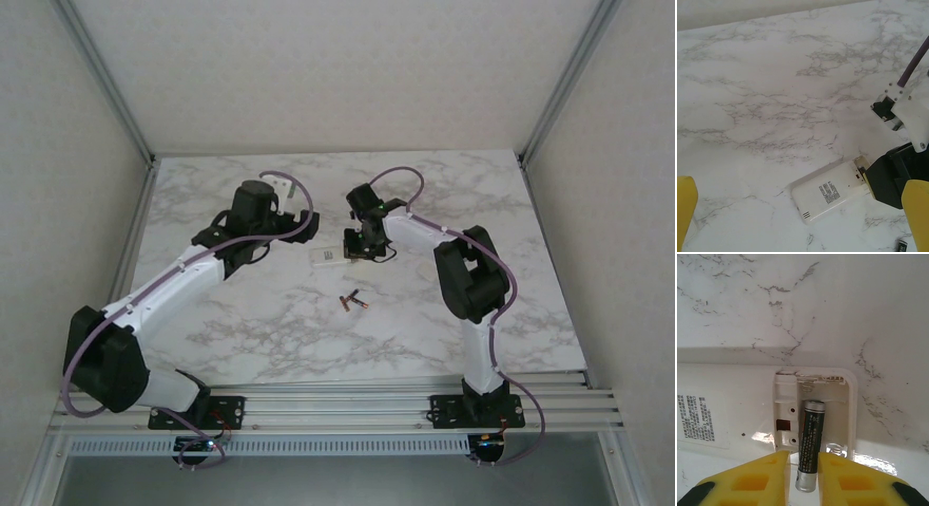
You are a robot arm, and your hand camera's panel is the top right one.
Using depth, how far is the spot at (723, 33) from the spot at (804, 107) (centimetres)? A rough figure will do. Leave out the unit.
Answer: 23
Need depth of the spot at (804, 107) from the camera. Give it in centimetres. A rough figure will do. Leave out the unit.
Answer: 36
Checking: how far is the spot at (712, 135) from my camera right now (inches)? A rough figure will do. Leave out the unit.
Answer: 12
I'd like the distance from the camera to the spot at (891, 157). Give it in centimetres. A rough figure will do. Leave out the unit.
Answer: 20
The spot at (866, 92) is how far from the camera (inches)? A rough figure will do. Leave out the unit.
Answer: 15
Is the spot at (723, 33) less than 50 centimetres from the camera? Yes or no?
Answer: Yes.
